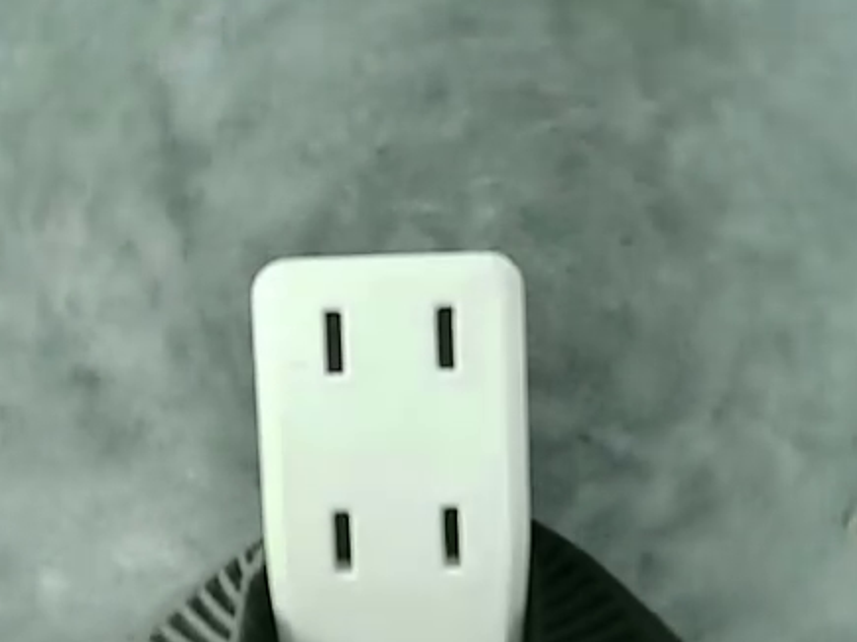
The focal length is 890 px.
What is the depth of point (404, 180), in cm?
11.0
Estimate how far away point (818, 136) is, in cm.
11.2
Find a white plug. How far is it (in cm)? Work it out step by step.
Position in the image: (389, 353)
Edges: (264, 499), (526, 488)
Size in the image = sqrt((526 - 264)^2 + (499 - 488)^2) = 262 px
Actual size: about 3.0 cm
Distance = focal length * actual size / size in the image = 890 * 3.0 / 262 = 10.2 cm
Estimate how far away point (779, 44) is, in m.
0.110
